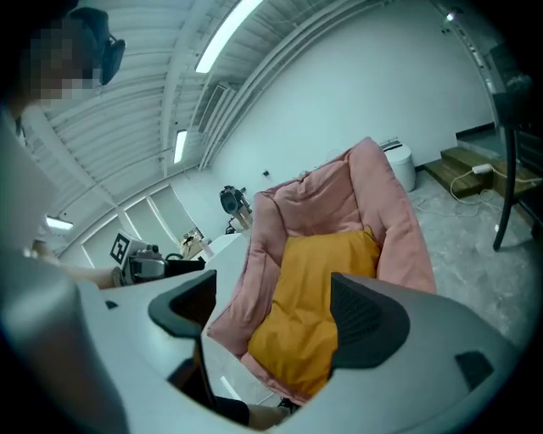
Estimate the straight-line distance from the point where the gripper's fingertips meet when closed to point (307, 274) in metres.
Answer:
0.302

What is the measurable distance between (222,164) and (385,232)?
4.263 m

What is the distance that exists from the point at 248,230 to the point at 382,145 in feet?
9.468

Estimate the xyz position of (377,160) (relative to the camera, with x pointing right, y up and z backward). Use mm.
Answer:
(319, 152, -307)

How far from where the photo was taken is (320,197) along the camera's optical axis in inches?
19.48

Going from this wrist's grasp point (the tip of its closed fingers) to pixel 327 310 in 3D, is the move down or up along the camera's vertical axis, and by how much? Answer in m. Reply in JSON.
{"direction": "down", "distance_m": 0.195}

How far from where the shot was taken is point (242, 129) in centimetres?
267.4

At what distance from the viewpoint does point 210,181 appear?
13.853ft

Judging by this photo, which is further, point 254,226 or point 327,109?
point 327,109

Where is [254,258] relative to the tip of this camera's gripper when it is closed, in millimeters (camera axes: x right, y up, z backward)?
(-69, -157, -443)

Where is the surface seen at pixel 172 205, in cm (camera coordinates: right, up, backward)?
(-306.6, 17.1, -341.7)

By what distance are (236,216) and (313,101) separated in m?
2.601

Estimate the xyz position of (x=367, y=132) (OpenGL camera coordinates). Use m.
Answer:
(1.369, 1.113, -1.389)

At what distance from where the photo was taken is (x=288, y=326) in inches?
10.78

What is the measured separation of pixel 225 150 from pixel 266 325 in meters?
3.932

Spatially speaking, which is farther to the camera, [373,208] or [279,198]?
[279,198]

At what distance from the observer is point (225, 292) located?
109.7cm

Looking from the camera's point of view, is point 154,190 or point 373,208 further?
point 154,190

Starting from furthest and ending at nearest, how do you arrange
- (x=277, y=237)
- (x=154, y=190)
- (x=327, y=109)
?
(x=154, y=190) > (x=327, y=109) > (x=277, y=237)

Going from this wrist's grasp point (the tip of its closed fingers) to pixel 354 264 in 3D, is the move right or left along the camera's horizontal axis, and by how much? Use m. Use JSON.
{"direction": "right", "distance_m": 0.231}

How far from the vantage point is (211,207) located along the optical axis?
161.75 inches

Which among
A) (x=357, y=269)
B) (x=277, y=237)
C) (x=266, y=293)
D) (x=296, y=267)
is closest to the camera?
(x=357, y=269)

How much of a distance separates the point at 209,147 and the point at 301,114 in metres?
2.456

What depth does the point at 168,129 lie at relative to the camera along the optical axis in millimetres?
1662

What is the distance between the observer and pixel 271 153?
2.577 meters

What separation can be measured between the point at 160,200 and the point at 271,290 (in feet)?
14.438

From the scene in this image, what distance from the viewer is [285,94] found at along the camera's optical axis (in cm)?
175.5
